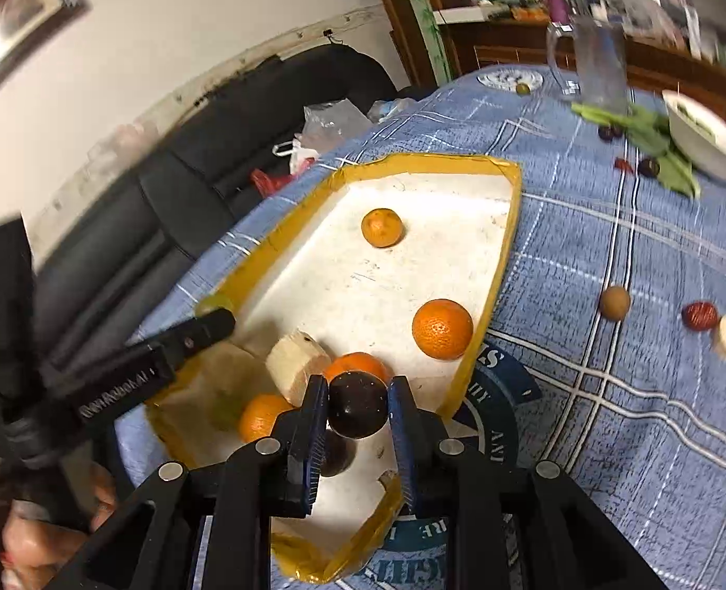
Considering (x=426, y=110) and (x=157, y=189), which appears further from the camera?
(x=157, y=189)

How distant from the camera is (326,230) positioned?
1.003 feet

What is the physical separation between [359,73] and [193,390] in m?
1.290

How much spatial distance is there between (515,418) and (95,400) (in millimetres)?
192

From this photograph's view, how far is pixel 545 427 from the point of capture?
13.9 centimetres

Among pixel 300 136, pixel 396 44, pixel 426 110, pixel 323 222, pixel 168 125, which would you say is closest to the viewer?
pixel 323 222

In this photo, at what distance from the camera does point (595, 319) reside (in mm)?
166

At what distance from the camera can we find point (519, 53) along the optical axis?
793mm

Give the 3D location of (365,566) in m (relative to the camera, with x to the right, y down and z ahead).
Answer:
(0.003, 0.139, 0.121)

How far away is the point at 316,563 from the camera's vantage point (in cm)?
9.7

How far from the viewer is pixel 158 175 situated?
0.789m

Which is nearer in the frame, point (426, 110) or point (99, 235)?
point (426, 110)

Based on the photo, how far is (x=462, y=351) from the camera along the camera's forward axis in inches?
6.66

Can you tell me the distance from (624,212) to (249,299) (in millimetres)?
335

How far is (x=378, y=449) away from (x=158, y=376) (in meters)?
0.117

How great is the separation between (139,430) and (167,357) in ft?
0.559

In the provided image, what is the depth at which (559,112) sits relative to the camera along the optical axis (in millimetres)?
339

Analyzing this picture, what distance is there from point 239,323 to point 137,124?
0.936 meters

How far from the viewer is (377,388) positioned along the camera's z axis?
4.65 inches

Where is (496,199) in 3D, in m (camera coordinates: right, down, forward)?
(0.112, -0.079, 0.244)

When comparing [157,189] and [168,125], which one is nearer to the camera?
[157,189]

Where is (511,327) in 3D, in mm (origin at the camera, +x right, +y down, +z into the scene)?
(93, 20, 185)

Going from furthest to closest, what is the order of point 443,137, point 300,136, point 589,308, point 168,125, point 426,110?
point 168,125
point 300,136
point 426,110
point 443,137
point 589,308
